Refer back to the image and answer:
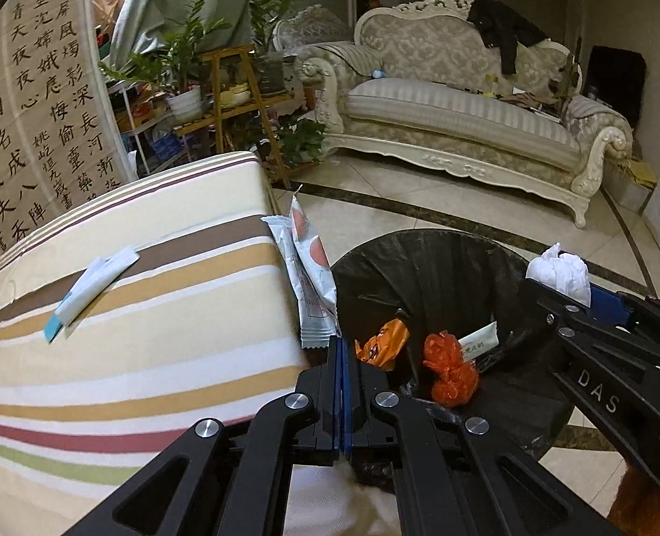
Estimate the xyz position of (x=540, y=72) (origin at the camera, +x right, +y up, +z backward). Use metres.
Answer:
(1.319, 1.262, -1.131)

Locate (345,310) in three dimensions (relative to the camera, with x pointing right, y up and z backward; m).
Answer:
(0.015, -0.042, -0.287)

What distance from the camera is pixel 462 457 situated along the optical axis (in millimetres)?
58

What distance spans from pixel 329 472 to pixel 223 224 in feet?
0.654

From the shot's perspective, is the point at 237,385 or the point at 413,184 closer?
the point at 237,385

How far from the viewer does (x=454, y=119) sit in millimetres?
1141

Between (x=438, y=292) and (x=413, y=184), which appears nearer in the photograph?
(x=438, y=292)

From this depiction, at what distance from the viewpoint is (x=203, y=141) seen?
4.227 ft

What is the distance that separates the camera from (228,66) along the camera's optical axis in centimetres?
94.0

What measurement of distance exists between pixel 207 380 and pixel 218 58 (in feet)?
3.871

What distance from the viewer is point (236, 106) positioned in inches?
40.84

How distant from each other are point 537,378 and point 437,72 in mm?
1926

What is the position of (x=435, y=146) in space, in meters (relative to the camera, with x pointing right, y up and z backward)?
(0.538, 0.630, -1.314)

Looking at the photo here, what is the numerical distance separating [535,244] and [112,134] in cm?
182.3

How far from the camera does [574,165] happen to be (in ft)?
3.147

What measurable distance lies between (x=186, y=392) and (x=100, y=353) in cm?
8.4

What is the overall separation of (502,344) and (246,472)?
1.097 feet

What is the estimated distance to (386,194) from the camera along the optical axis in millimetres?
1363

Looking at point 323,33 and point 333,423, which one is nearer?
point 333,423

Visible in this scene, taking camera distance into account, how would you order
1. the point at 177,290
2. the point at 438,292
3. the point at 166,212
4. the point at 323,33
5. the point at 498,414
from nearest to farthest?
the point at 177,290 → the point at 498,414 → the point at 166,212 → the point at 438,292 → the point at 323,33

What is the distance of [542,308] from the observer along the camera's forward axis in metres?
0.109

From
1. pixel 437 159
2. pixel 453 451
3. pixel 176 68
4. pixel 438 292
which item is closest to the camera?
pixel 453 451

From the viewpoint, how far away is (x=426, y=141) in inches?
51.75
